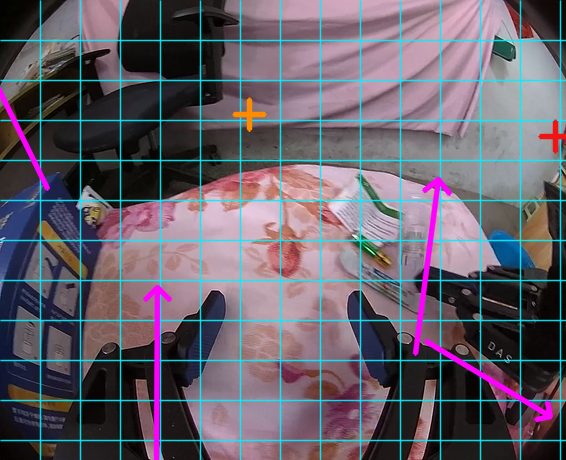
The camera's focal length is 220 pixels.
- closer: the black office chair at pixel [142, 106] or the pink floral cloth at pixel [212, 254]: pink floral cloth
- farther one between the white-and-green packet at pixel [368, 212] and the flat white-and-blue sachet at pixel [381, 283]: white-and-green packet
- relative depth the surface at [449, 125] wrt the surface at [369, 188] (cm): 57
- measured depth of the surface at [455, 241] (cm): 19
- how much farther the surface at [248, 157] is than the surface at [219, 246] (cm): 88
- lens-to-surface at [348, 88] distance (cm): 70
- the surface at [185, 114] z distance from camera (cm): 72
